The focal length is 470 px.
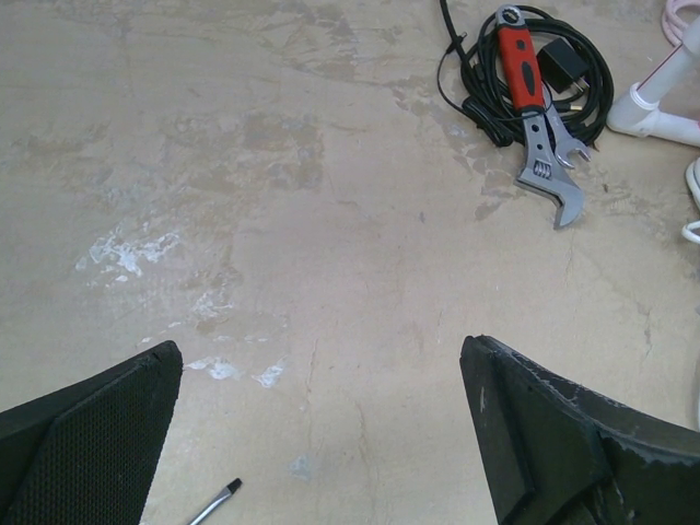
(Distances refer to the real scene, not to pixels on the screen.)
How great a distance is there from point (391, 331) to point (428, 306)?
1.59 inches

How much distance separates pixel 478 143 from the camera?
470 mm

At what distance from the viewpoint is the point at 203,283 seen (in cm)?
37.1

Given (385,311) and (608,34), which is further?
(608,34)

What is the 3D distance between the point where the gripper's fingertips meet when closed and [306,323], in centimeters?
22.9

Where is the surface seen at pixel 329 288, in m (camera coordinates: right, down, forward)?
(-0.017, 0.021, 0.389)

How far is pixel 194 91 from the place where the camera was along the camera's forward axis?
1.417ft

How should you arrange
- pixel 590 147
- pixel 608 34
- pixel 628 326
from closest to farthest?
pixel 628 326 → pixel 590 147 → pixel 608 34

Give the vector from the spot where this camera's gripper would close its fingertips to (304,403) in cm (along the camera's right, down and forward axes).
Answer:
(-2.7, 8.0, 20.5)

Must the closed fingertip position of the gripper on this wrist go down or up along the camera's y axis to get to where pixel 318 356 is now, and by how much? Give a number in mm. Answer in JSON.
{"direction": "down", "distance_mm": 47}

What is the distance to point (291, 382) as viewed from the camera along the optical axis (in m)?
0.357

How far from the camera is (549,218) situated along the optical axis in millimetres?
454

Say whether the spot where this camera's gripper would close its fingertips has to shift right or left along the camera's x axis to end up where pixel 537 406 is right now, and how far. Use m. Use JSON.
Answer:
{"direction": "right", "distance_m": 0.047}

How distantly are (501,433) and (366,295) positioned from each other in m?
0.277

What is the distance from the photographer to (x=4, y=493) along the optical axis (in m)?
0.065

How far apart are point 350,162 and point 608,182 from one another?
0.895 ft

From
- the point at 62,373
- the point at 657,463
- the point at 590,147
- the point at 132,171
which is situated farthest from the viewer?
the point at 590,147

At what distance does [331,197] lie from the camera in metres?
0.418

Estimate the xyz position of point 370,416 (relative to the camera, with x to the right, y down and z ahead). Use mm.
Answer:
(15, 118, 359)

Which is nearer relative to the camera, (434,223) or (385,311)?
(385,311)

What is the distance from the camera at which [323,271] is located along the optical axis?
1.289 feet

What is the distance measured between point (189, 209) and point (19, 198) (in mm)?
129

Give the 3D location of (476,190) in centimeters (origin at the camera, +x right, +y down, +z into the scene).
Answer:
(12.1, -6.8, 44.9)

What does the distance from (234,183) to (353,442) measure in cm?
23.4

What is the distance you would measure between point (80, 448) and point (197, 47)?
447mm

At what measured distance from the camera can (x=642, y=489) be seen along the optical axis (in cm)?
6.6

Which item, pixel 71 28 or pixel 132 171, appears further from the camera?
pixel 71 28
